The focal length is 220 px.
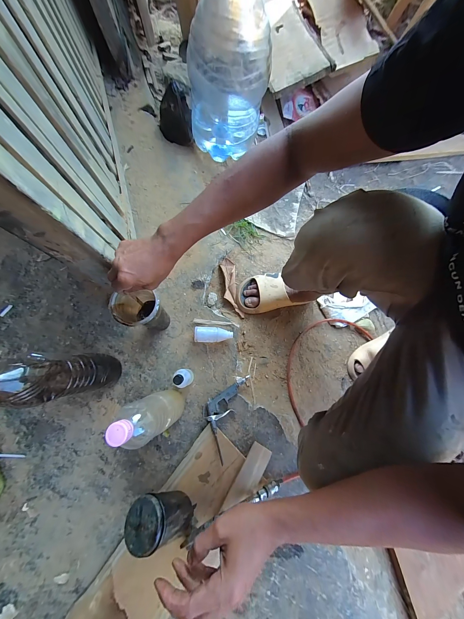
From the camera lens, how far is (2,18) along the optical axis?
29.9cm

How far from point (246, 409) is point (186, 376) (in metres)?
0.184

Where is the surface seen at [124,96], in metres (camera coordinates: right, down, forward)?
(-0.407, -0.803, 0.844)

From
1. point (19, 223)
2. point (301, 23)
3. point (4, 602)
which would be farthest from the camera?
point (301, 23)

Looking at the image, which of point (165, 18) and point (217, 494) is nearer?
point (217, 494)

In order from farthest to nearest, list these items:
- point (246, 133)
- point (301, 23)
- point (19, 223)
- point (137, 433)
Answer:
point (301, 23) → point (246, 133) → point (137, 433) → point (19, 223)

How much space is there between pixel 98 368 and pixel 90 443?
0.205 meters

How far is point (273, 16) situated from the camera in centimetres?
92.7

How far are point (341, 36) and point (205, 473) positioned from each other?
60.03 inches

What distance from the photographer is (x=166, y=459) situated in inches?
21.11

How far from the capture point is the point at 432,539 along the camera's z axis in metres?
0.263

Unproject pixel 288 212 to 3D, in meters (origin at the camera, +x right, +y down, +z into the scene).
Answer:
(0.208, -0.358, 0.822)

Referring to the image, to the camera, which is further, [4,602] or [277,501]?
[4,602]

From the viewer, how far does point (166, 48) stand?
1017mm

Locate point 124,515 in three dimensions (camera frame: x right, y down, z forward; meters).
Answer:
(-0.242, 0.465, 0.504)

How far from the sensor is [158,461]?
53.5 centimetres

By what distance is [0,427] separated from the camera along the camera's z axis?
0.545 meters

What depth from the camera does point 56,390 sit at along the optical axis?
1.240 ft

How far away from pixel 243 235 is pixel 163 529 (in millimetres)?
738

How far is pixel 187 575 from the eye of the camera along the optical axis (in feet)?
0.959

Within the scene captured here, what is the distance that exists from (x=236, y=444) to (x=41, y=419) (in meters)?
0.485

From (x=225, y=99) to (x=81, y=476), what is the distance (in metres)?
1.138

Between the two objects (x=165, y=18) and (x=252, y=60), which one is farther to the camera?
(x=165, y=18)
